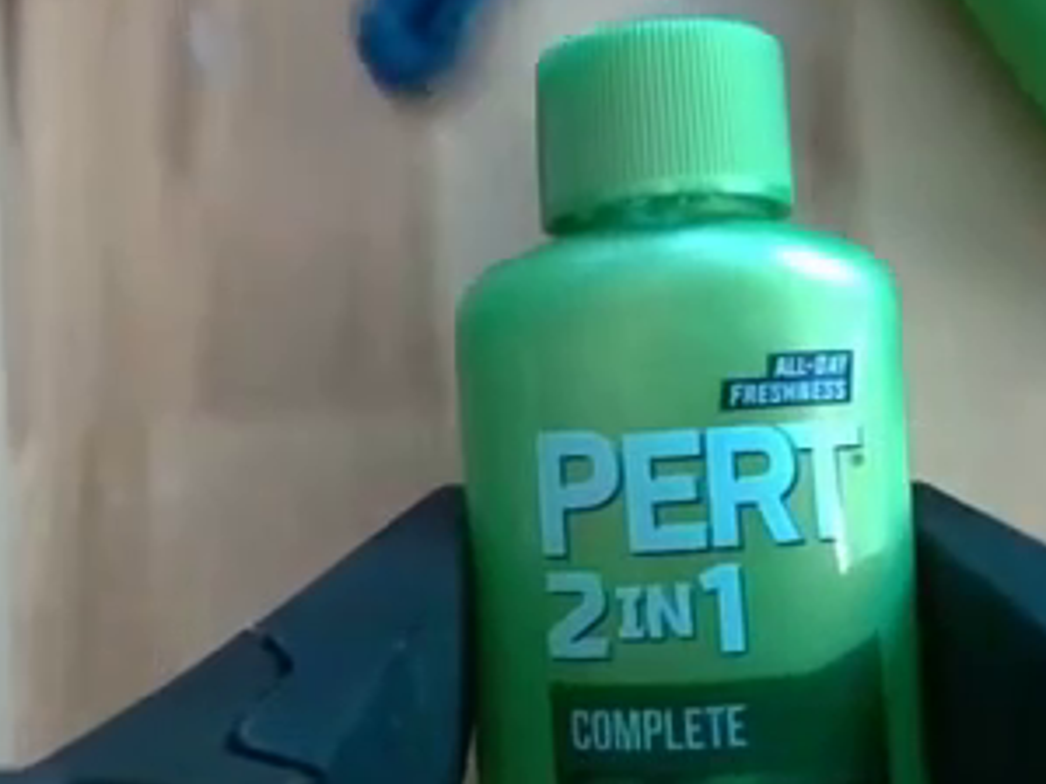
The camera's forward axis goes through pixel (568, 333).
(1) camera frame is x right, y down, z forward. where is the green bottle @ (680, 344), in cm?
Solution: (0.7, 0.1, 8.2)
